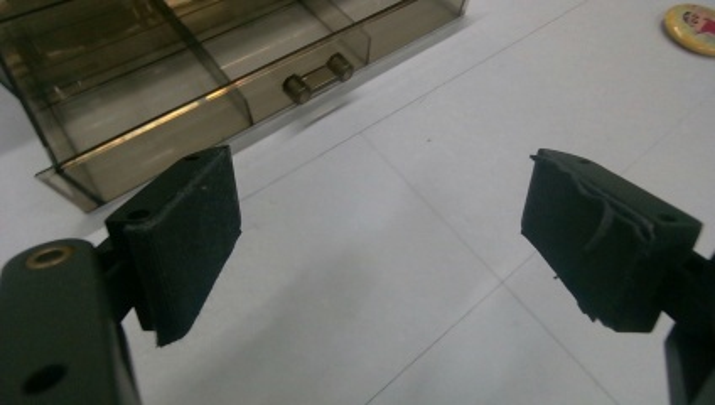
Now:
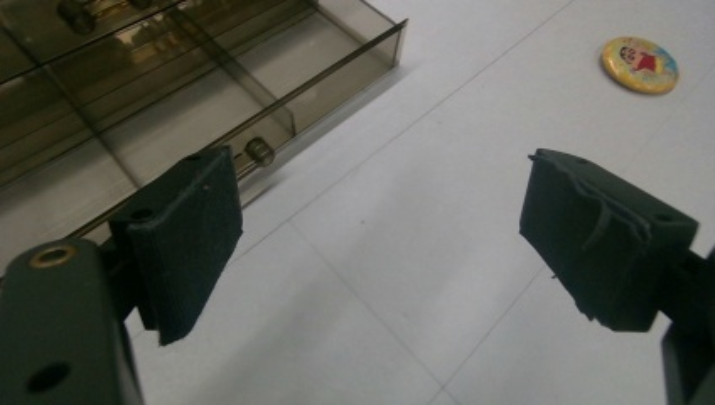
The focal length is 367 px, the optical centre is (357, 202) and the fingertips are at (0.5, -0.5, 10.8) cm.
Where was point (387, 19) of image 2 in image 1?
out of view
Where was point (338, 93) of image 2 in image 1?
[409, 29]
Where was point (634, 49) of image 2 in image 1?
[697, 14]
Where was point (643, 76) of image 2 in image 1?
[705, 39]
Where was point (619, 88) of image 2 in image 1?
[680, 49]
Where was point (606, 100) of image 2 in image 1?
[666, 59]
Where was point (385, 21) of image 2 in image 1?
out of view
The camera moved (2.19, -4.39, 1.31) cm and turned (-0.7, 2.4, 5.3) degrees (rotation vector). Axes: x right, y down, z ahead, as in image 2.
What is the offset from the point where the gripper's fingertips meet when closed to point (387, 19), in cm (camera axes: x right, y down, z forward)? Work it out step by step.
In image 1: out of view, so can't triangulate
Estimated depth ~ 21.1 cm
Right of the camera = (x - centre x) * depth / focal length = (387 - 357) * 21.1 / 367 = 1.7 cm
Down from the camera = (y - centre y) * depth / focal length = (19 - 202) * 21.1 / 367 = -10.5 cm
Offset = (right, down, depth) - fingertips = (1.7, -10.5, 21.1) - (0.5, -0.5, 10.8) = (1.2, -10.0, 10.3) cm
Would closing now pinch that exact spot? no
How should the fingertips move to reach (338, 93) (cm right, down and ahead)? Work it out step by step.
In image 1: (409, 29)
Lens distortion: small
Without the rotation = (409, 29) rotated by (0.7, -2.4, -5.3) degrees = (377, 21)
Disparity in y = 21 - 93 = -72 px
Pixels from centre = 21 - 202 = -181 px
Depth = (focal length * move down - pixels from centre * move ahead) / disparity = (367 * (-4.39) - (-181) * 1.31) / (-72) = (-1611.13 - (-237.11)) / (-72) = -1374.02 / (-72) = 19.1 cm
Right of the camera = (x - centre x) * depth / focal length = (338 - 357) * 19.1 / 367 = -1.0 cm
Down from the camera = (y - centre y) * depth / focal length = (93 - 202) * 19.1 / 367 = -5.7 cm
Offset = (right, down, depth) - fingertips = (-1.0, -5.7, 19.1) - (0.5, -0.5, 10.8) = (-1.5, -5.2, 8.3) cm
Would closing now pinch that exact spot? no
